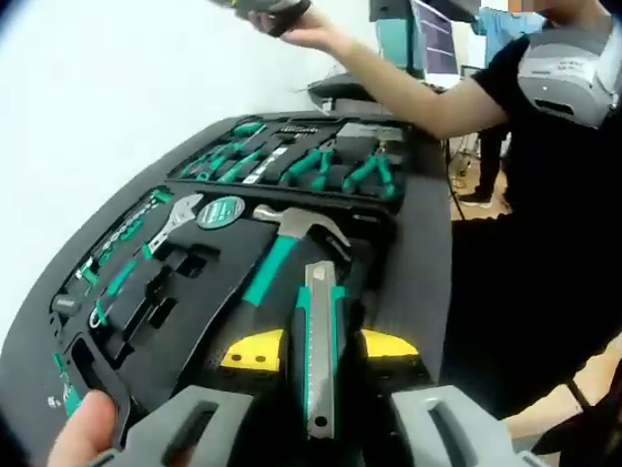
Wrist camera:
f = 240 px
What's the camera's distance to the round tape measure near 220,211?
[A] 23.7 cm [B] 73.3 cm [C] 41.6 cm
Answer: A
How far does point 429,264 lie from the point of view of this shot?
[A] 28.9 cm [B] 71.5 cm [C] 45.5 cm [D] 18.4 cm
Answer: D
depth from camera for the open toolbox near 373,229
[A] 10.4 cm [B] 20.1 cm
Answer: B
